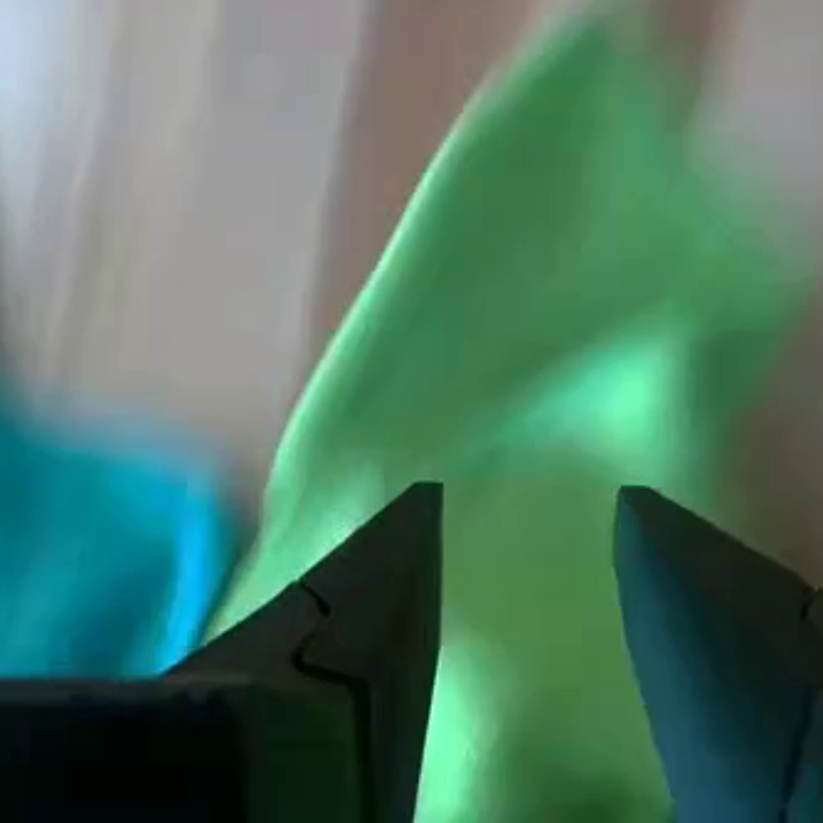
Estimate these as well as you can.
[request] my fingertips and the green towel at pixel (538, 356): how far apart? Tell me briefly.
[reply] Something like 70 millimetres.
